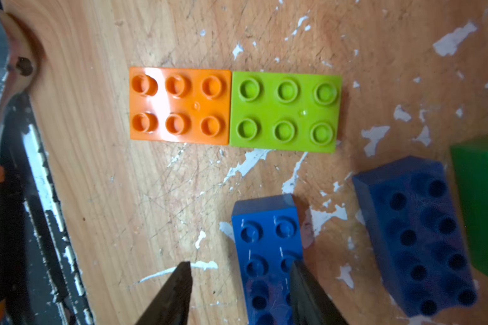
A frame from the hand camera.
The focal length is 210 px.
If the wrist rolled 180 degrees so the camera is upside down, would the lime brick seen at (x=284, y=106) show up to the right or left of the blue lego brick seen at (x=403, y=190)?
right
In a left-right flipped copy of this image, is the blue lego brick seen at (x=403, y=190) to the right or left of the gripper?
left
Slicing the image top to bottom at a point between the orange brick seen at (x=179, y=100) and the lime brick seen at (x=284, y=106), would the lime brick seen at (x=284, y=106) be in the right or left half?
right
